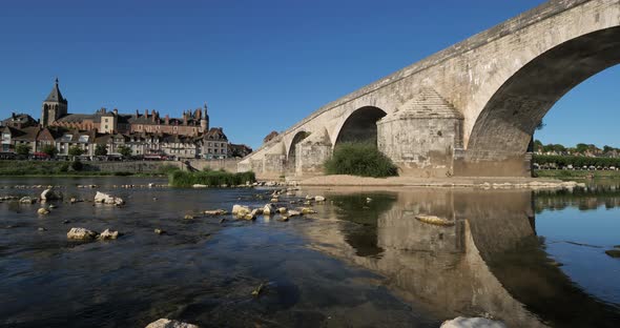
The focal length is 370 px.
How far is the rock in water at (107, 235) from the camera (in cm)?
556.1
